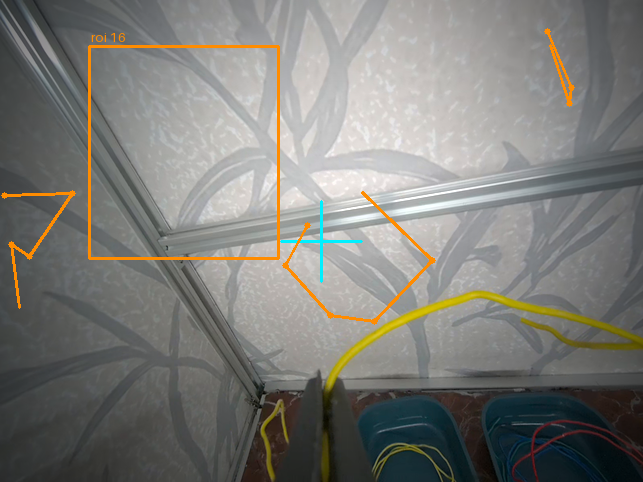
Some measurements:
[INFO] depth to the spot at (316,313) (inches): 20.4
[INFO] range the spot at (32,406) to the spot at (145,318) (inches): 5.8
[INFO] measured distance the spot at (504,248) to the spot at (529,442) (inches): 11.5
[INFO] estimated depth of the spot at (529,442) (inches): 16.5
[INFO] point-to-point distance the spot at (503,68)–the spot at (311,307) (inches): 16.8
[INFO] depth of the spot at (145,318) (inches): 16.9
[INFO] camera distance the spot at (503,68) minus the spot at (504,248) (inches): -4.3
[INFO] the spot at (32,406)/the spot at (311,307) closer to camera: spot at (32,406)
